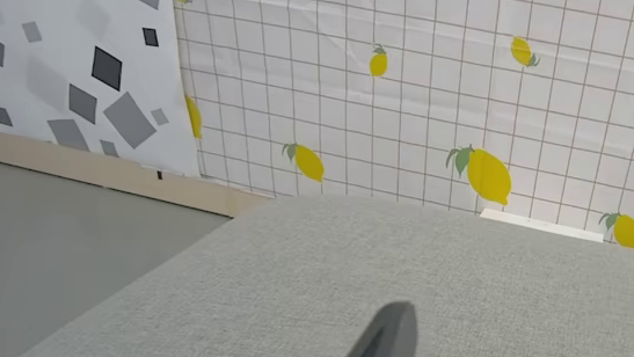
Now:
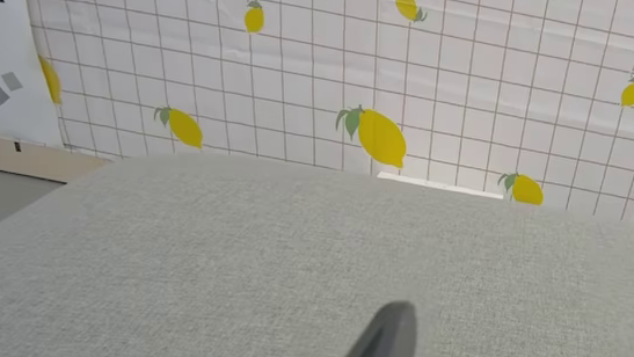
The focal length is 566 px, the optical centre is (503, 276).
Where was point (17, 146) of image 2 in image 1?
[160, 175]
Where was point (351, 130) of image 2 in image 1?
[460, 168]
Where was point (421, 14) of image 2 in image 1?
[534, 59]
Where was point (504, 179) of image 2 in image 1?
[606, 218]
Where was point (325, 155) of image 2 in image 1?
[434, 191]
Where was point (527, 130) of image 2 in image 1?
[633, 171]
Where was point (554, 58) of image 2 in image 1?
out of view
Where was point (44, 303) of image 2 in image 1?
[230, 337]
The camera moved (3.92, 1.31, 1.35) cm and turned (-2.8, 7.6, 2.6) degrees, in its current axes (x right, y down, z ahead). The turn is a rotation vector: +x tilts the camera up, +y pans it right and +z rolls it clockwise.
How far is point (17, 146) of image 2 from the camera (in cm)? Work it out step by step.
In image 1: (160, 175)
Lens distortion: too large to triangulate
Estimated depth: about 98.6 cm
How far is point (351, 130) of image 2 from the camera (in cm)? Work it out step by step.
In image 1: (460, 168)
Lens distortion: small
Without the rotation = (460, 168) rotated by (2.8, -7.6, -2.6) degrees = (377, 140)
Shift in x = 377 - 351 = 26 px
Pixels from centre = 377 - 503 = -126 px
Depth = (focal length * move right - pixels from centre * move ahead) / shift = (566 * 3.92 - (-126) * 1.35) / 26 = (2218.72 - (-170.1)) / 26 = 2388.82 / 26 = 91.9 cm
